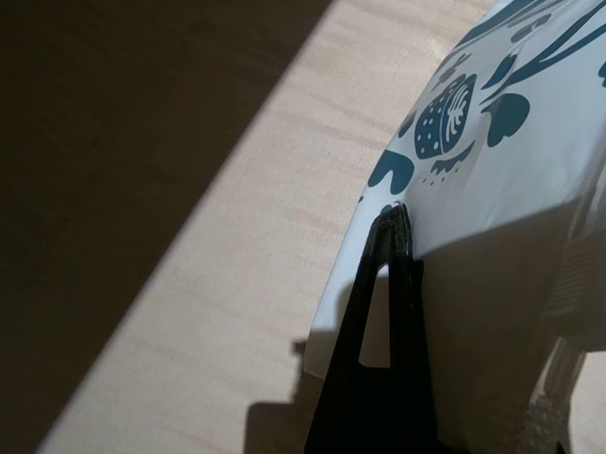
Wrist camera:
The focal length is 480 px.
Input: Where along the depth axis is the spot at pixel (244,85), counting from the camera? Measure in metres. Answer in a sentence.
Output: Along the camera's viewing axis, the spot at pixel (244,85) is 0.22 metres out.
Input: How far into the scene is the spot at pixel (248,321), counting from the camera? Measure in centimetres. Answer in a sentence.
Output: From the lens, the spot at pixel (248,321) is about 19 centimetres away.
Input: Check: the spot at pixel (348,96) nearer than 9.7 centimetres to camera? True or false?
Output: false
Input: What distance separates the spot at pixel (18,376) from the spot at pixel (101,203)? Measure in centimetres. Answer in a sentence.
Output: A string stretched from the spot at pixel (18,376) to the spot at pixel (101,203) would measure 8 centimetres.
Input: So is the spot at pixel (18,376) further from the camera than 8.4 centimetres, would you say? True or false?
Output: true
